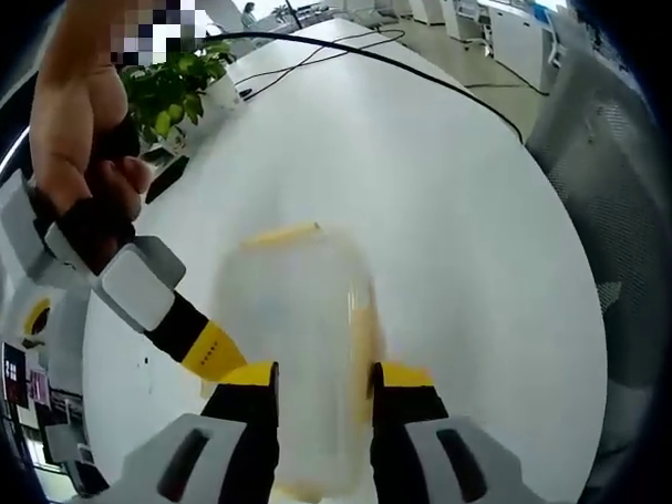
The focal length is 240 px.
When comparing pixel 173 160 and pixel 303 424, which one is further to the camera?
pixel 173 160

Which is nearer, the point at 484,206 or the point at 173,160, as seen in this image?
the point at 484,206

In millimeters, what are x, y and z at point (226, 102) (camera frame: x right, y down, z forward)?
(-271, -378, 454)

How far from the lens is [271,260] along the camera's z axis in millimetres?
242

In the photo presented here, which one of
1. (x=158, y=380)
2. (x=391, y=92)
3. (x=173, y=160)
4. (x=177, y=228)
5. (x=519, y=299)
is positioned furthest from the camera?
(x=173, y=160)

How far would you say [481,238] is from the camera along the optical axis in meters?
0.180

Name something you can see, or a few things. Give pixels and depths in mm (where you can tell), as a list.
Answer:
- clear plastic food container (302, 348)
- white table (452, 193): 207 mm

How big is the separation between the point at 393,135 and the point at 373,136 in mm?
26

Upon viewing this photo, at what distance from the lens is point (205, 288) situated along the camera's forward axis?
0.260 metres

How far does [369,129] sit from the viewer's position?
0.285m

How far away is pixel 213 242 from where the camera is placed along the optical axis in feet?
0.951

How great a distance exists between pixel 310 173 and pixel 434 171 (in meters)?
0.149

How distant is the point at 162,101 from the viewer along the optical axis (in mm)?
329

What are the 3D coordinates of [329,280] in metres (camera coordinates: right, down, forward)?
(-0.006, 0.026, 0.211)

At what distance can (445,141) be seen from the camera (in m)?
0.237

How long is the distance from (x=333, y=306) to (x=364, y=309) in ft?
0.091

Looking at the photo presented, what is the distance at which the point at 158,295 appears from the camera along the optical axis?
0.234 feet

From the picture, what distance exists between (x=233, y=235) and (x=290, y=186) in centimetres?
9.7
